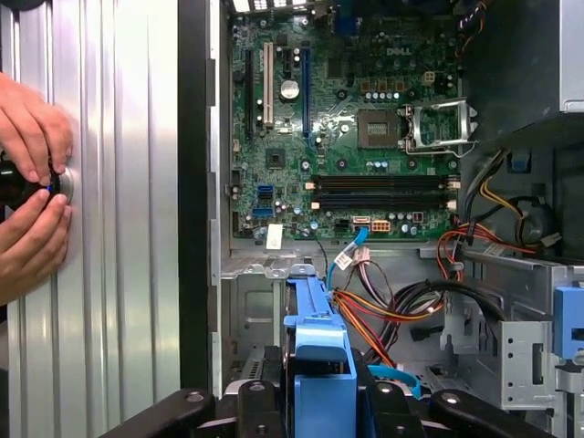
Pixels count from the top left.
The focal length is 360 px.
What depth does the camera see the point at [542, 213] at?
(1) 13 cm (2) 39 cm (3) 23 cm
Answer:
2
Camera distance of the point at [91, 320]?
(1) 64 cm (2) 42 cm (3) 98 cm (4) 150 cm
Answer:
2
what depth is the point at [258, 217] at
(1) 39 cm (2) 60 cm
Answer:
1
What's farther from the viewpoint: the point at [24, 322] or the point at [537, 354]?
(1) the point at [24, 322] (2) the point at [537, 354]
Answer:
1
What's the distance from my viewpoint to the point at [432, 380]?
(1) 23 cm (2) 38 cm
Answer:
2
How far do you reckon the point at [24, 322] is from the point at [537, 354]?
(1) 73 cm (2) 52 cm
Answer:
2
